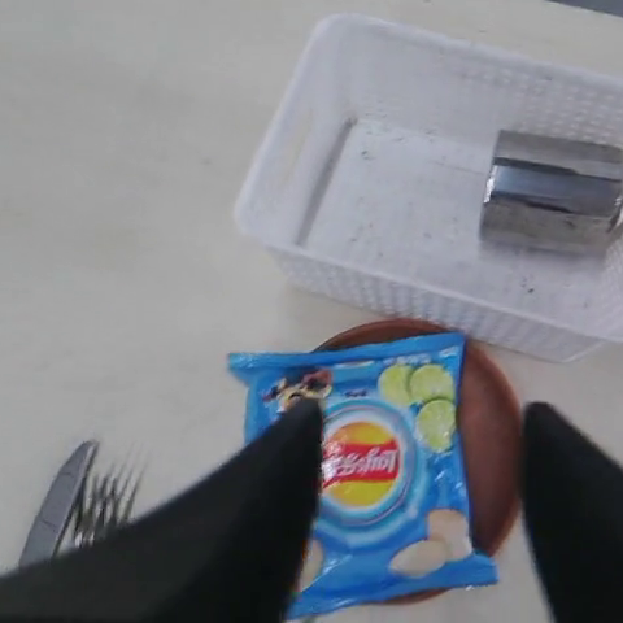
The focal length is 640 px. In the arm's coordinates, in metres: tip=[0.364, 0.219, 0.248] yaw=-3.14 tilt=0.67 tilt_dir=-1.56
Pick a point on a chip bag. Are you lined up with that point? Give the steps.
Chip bag: pixel (390, 537)
Spot straight below the gripper: (400, 481)
Error right in the image: about -0.005 m
Error up in the image: about -0.026 m
Image right, in the arm's axes = (cos(yaw), sin(yaw)) = (cos(-3.14), sin(-3.14)) = (-1.000, -0.002)
Image up, in the arm's axes = (-sin(yaw), cos(yaw)) = (0.002, -1.000)
Move = error right * image right + error up * image up = -0.005 * (-1.000, -0.002) + (-0.026) * (0.002, -1.000) = (0.005, 0.026) m
New position = tip + move = (0.364, 0.219) + (0.005, 0.026) = (0.369, 0.245) m
Length of the move = sqrt(0.005^2 + 0.026^2) = 0.026 m
Lined up (within 0.02 m)? 0.026 >= 0.02, so no
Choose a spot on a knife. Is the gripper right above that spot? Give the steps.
Knife: pixel (49, 525)
Spot straight below the gripper: (400, 481)
Error right in the image: about -0.192 m
Error up in the image: about -0.025 m
Image right, in the arm's axes = (cos(yaw), sin(yaw)) = (cos(-3.14), sin(-3.14)) = (-1.000, -0.002)
Image up, in the arm's axes = (-sin(yaw), cos(yaw)) = (0.002, -1.000)
Move = error right * image right + error up * image up = -0.192 * (-1.000, -0.002) + (-0.025) * (0.002, -1.000) = (0.192, 0.025) m
New position = tip + move = (0.364, 0.219) + (0.192, 0.025) = (0.556, 0.244) m
Length of the move = sqrt(0.192^2 + 0.025^2) = 0.194 m
Lined up (within 0.02 m)? 0.194 >= 0.02, so no
